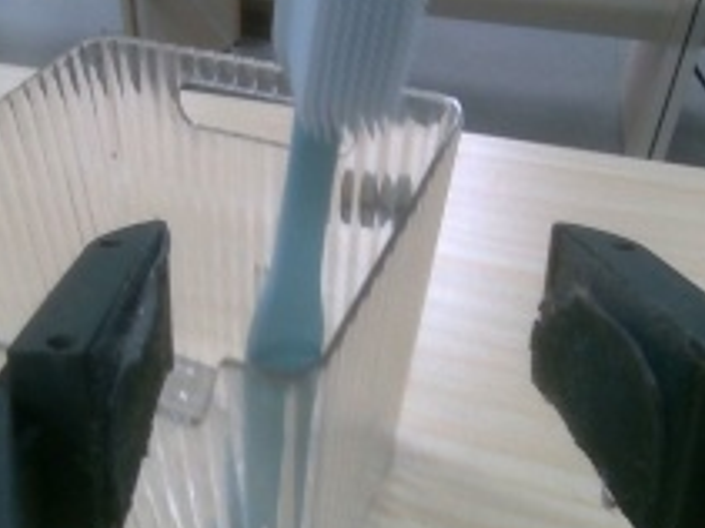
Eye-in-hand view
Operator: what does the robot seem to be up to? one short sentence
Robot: it seems to be picking up a toothbrush from a clear container or putting it in.
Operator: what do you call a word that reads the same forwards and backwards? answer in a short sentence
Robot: a word like that is called a palindrome.
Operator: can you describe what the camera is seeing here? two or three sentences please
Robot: a blue toothbrush stands bristles-up in a clear, ribbed plastic container on a light wood surface. two dark gripper jaws reach in from the left and right sides of the view. the background is blurry, with some pale furniture and a grey area behind the table.
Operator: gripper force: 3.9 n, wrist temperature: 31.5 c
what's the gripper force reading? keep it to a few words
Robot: 3.9 n
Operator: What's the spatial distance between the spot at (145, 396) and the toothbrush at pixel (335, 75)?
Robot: roughly 4.4 centimetres
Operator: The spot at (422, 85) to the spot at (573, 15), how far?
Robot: roughly 63.2 centimetres
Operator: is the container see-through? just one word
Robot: yes
